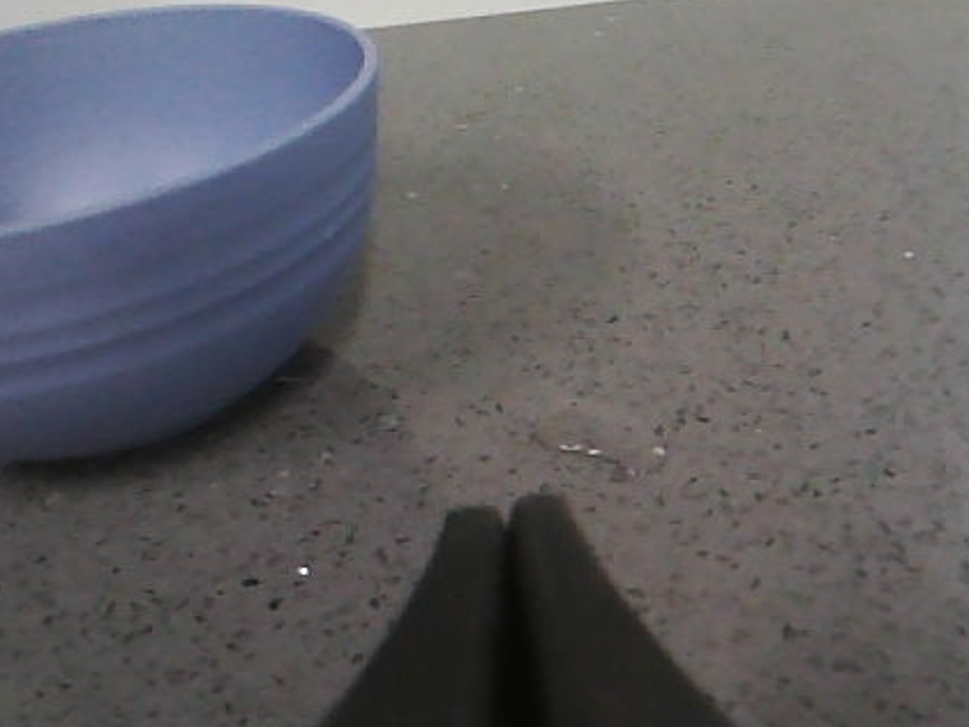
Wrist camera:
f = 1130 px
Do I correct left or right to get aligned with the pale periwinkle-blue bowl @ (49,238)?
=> left
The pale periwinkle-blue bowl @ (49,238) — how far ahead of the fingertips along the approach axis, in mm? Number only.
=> 81
